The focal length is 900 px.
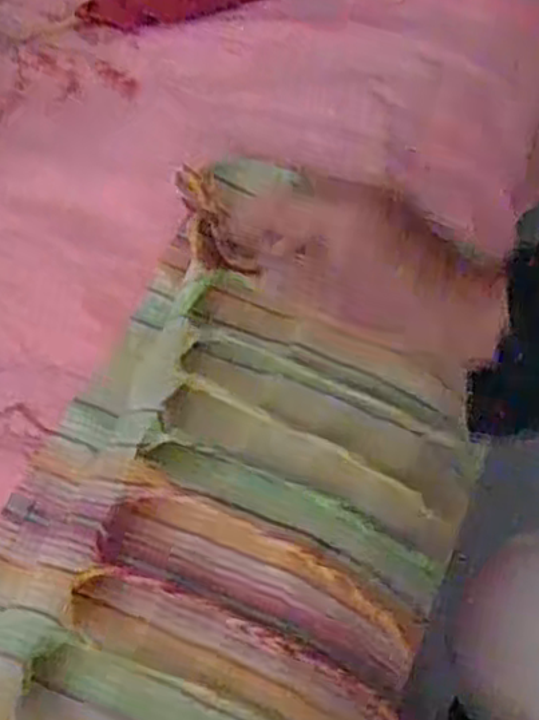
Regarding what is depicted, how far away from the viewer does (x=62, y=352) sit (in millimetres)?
532

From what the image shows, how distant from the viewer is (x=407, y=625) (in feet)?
1.456

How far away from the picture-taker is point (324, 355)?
506mm

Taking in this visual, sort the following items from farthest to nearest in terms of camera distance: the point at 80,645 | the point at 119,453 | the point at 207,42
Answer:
1. the point at 207,42
2. the point at 119,453
3. the point at 80,645

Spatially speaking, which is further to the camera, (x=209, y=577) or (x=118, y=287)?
(x=118, y=287)

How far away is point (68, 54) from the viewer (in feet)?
2.283

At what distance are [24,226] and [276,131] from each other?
0.177 m

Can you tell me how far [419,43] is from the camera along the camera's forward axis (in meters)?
0.667

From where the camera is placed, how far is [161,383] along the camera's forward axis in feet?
1.610

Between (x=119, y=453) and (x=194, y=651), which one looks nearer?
(x=194, y=651)

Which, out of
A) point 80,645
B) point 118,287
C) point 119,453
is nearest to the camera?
point 80,645

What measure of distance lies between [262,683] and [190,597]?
0.052 m

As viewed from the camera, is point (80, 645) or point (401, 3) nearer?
point (80, 645)

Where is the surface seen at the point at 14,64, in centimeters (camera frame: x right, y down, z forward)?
(-18.5, -21.3, 69.3)

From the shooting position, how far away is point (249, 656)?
41.3 centimetres

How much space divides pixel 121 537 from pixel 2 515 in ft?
0.228

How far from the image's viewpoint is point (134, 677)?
0.405m

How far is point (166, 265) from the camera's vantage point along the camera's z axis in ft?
1.822

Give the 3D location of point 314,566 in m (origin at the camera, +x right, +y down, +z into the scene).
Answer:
(0.022, 0.102, 0.438)

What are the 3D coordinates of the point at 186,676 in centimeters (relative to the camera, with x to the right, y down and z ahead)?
(-3.8, 14.4, 40.6)

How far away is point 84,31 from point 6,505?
15.57 inches

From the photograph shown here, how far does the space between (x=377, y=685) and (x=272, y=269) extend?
241 mm

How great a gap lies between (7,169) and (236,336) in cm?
22.3
